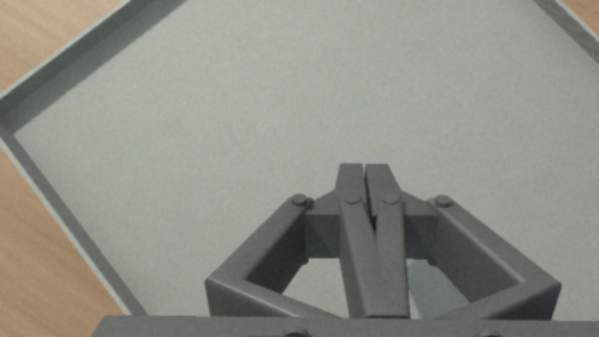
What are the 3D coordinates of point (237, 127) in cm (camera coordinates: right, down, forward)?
(-2.8, -2.0, 18.1)

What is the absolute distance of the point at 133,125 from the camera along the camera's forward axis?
185 mm

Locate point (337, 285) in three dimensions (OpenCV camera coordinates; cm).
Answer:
(1.7, 5.1, 17.1)

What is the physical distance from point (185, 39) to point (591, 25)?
0.201 metres

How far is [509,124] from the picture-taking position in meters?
0.171

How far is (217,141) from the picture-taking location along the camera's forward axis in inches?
7.14

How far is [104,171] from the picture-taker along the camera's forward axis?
0.184m

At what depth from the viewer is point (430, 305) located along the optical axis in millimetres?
168

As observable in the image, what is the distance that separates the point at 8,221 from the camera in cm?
18.9

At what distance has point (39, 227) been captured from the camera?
0.187 m

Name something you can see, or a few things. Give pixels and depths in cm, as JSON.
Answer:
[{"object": "tray", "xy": [370, 79], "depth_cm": 17.8}]

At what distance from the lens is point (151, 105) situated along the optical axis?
7.30 inches

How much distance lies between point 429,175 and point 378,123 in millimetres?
33
